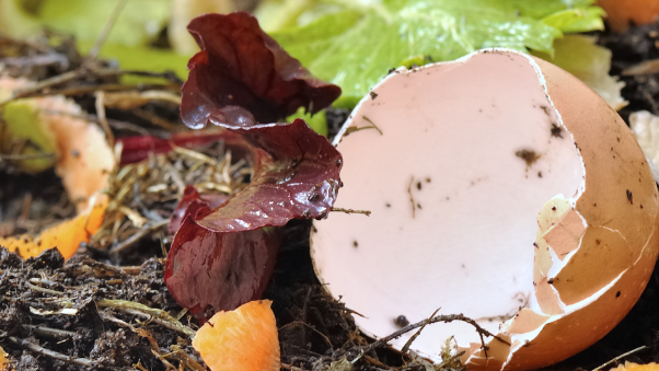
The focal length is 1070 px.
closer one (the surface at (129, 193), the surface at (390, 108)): the surface at (390, 108)
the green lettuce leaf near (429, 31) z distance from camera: 165 mm
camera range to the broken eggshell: 152 mm
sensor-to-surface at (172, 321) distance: 136 mm
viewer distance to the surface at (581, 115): 129 mm
